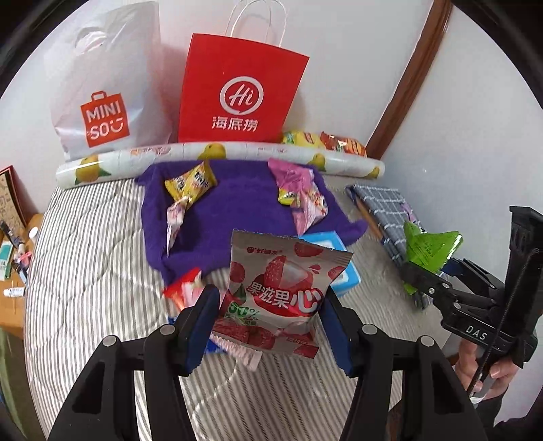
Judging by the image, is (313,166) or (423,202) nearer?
(313,166)

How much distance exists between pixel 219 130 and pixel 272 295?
383 millimetres

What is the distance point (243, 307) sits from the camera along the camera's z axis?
105 mm

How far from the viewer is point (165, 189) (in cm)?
31.2

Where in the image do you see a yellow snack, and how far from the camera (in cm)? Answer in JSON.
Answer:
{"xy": [190, 181], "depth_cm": 30.8}

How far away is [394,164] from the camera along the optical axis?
2.160ft

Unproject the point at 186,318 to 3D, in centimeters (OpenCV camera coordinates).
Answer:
(-3.6, 3.6, 8.1)

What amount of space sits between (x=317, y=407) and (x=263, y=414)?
7.0cm

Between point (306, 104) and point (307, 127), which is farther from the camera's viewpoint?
point (307, 127)

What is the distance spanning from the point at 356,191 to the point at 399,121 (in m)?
0.431

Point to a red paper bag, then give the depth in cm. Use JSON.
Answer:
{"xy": [237, 92], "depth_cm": 31.8}

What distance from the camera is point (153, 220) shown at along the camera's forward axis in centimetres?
24.7

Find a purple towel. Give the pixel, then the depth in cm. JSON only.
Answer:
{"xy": [237, 210], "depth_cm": 35.1}

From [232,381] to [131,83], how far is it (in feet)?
1.433

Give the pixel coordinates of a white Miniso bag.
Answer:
(105, 94)

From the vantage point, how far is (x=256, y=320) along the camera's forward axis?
0.105 m

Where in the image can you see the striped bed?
[85, 257]

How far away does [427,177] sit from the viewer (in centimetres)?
54.5

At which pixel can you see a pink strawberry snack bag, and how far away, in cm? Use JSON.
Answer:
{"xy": [278, 292], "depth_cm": 10.0}

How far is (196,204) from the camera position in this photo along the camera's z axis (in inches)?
13.01

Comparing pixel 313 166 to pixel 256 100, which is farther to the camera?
pixel 313 166

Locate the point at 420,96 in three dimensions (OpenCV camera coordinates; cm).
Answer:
(54.4, -49.6, 46.3)

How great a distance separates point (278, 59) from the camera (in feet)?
0.922
